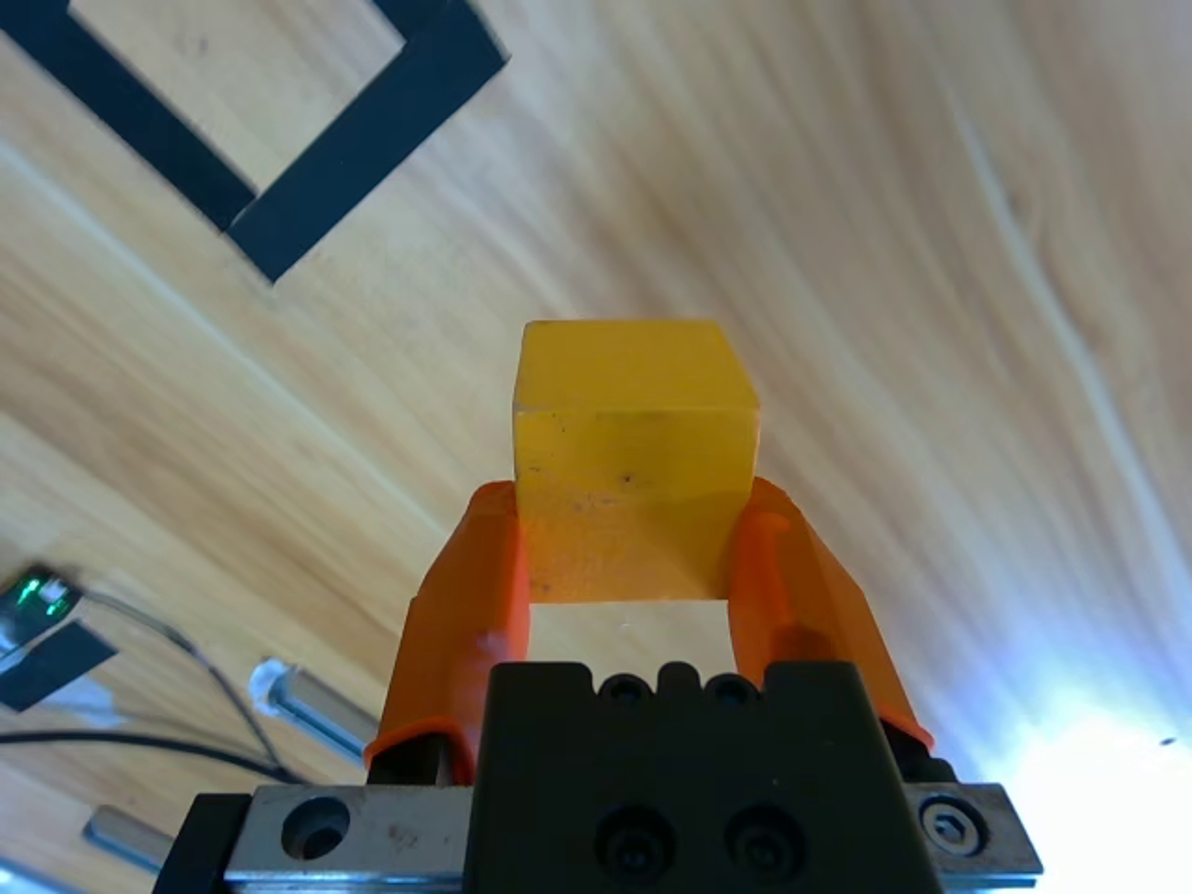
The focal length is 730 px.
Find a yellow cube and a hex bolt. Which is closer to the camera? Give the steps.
Yellow cube: pixel (636, 414), depth ≈ 11.8 cm
Hex bolt: pixel (950, 827), depth ≈ 7.9 cm
Comparison: 7.9 < 11.8
Closer to the camera: hex bolt
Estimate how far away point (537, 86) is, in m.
0.194
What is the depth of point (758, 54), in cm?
18.7
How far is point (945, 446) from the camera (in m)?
0.250
